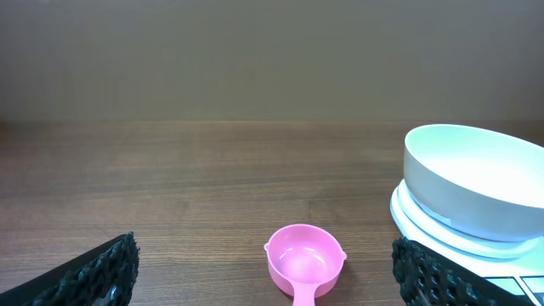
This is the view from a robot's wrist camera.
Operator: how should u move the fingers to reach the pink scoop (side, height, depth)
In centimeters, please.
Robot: The displacement from the fingertips to the pink scoop in the end-effector frame is 3.3 cm to the right, 15.5 cm down and 13.5 cm forward.
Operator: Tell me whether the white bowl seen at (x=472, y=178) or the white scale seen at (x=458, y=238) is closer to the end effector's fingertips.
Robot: From the fingertips, the nearer of the white bowl and the white scale is the white scale.
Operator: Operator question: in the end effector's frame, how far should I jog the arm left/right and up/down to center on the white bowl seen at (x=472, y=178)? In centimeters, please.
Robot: The alignment correction needed for the white bowl seen at (x=472, y=178) in the end effector's frame is 26.2 cm to the right and 11.5 cm down.
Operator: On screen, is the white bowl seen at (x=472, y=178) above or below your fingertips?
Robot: The white bowl seen at (x=472, y=178) appears above the fingertips in the picture.
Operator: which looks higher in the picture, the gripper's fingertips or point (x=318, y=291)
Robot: In the picture, the gripper's fingertips appear higher than point (x=318, y=291).
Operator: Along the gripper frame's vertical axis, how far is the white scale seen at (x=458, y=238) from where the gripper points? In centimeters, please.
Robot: The up/down offset of the white scale seen at (x=458, y=238) from the tool axis, in the gripper's own frame, is 12.7 cm down.
